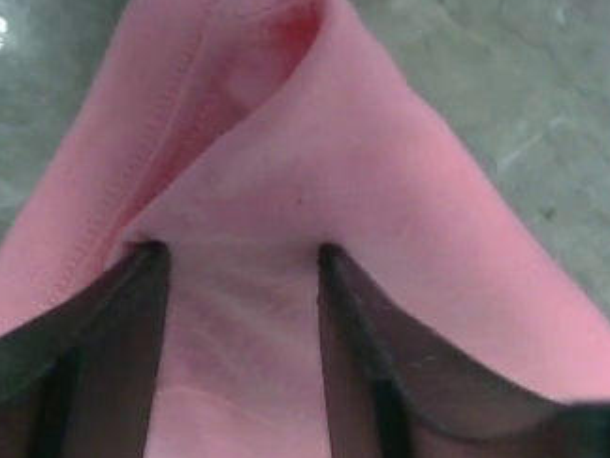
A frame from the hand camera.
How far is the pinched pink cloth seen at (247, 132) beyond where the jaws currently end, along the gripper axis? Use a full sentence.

The axial distance from the jaws to the pinched pink cloth seen at (247, 132) is 0.5 in.

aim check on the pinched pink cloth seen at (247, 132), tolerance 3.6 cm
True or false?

true

